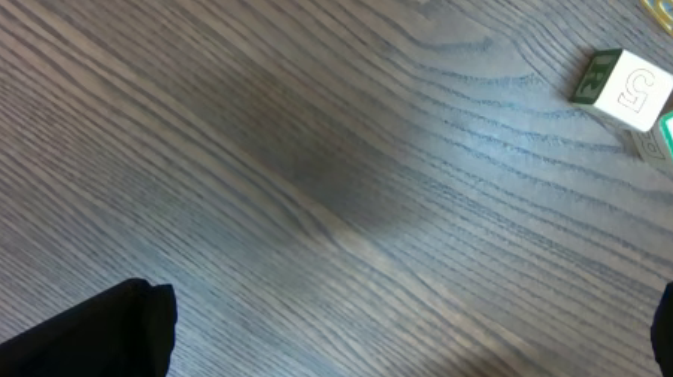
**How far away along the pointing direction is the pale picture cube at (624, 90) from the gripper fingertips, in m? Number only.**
0.14

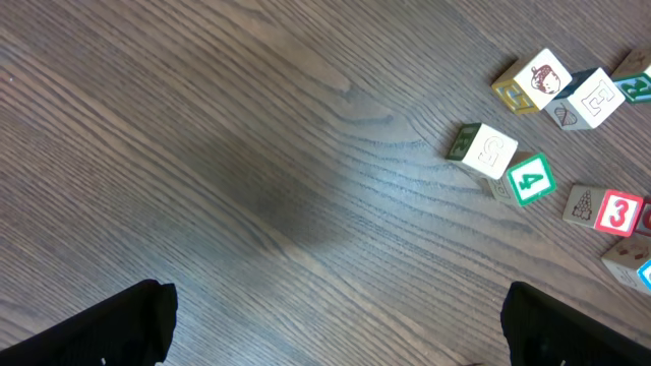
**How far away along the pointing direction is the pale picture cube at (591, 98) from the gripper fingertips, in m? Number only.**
0.16

